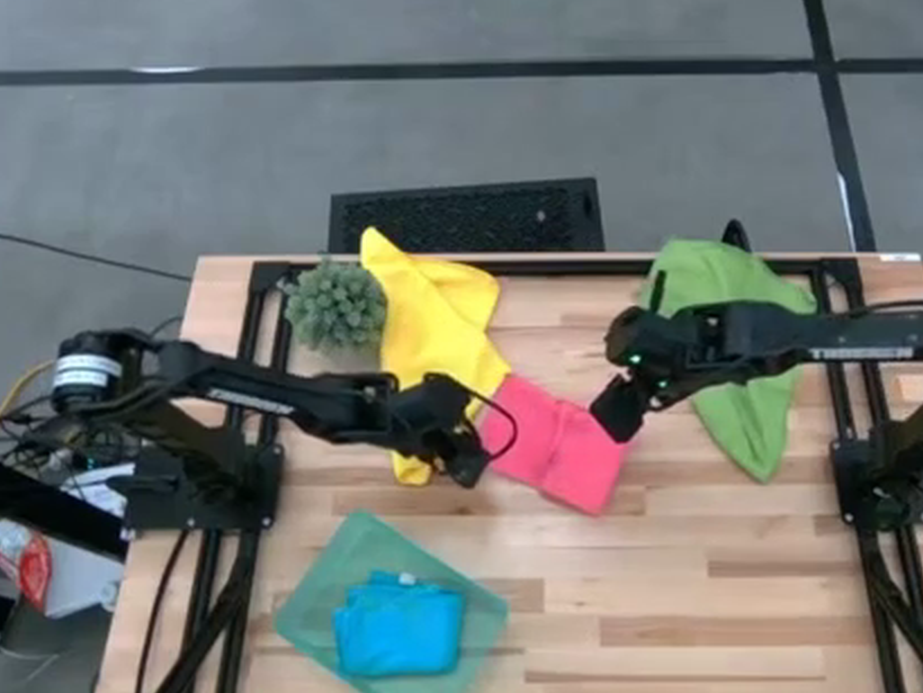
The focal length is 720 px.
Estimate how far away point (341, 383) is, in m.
0.815
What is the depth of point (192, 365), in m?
0.696
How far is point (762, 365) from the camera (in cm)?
71.1
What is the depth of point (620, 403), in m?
0.838
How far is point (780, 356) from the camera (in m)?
0.695
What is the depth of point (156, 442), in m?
0.809
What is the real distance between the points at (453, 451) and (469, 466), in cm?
4.0
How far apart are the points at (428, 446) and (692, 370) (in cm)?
37.1
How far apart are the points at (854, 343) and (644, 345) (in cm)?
19.8
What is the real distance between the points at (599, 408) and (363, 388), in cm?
27.6
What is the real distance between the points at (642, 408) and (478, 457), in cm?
21.5
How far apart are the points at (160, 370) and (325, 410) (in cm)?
16.9
